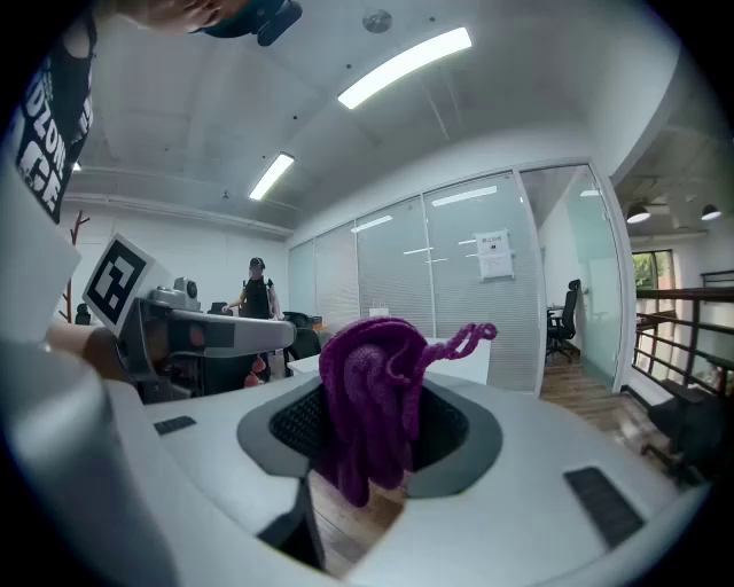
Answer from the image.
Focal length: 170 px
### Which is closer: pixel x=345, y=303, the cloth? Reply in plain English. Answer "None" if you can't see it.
Closer: the cloth

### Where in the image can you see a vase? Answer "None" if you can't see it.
None

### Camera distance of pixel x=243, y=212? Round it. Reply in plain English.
The camera is 3.0 metres from pixel x=243, y=212.

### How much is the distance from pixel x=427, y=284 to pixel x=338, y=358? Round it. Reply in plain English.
1.9 metres or so.

